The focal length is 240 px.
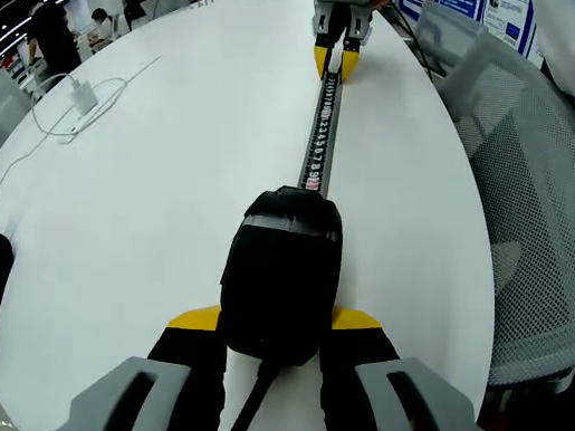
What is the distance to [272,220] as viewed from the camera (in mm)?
86

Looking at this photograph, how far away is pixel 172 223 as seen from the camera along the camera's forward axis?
0.618 feet

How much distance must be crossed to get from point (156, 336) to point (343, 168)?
0.217 m

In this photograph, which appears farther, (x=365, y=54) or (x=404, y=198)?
(x=365, y=54)

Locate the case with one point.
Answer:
(281, 275)

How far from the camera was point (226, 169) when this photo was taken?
219mm

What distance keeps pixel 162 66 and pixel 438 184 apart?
1.748 feet

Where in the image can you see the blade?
(319, 134)

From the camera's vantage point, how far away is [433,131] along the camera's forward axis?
0.834ft

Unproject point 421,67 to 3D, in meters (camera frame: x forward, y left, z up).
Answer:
(0.365, -0.285, 0.302)

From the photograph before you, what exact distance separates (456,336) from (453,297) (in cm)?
3.5

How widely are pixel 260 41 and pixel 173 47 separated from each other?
246mm

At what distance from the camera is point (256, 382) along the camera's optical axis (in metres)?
0.121

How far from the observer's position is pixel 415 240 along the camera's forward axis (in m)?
0.181

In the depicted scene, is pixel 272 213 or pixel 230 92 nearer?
pixel 272 213

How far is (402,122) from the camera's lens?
0.259m

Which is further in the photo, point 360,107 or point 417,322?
point 360,107

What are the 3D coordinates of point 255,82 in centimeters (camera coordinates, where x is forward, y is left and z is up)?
(30.6, 4.7, 19.5)

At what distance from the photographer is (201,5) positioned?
0.905 metres
